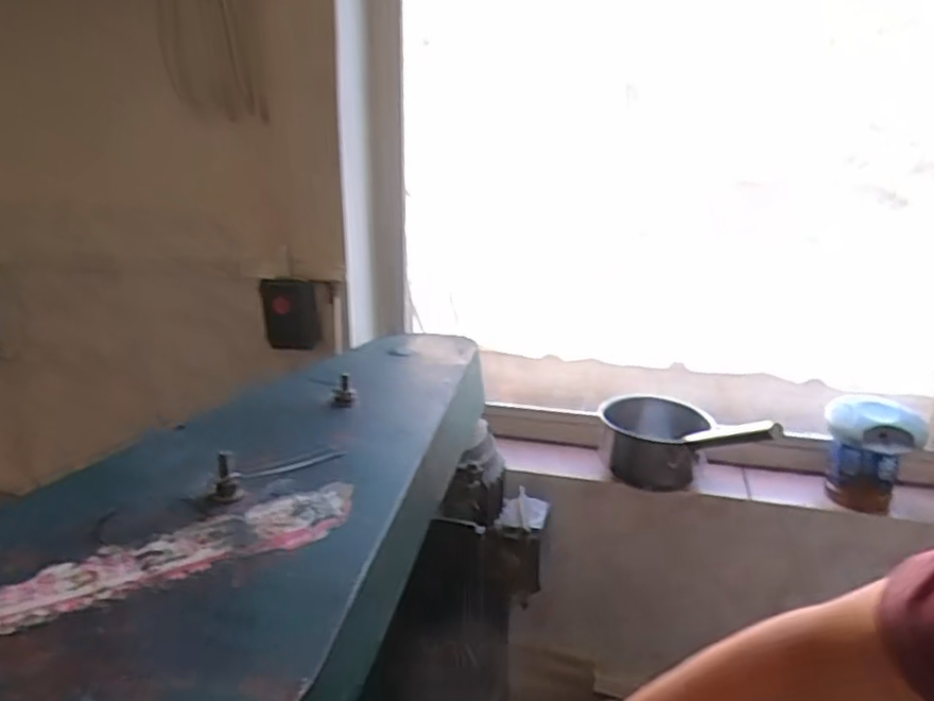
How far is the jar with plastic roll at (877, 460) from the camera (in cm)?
97.5
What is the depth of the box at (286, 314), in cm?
108.9
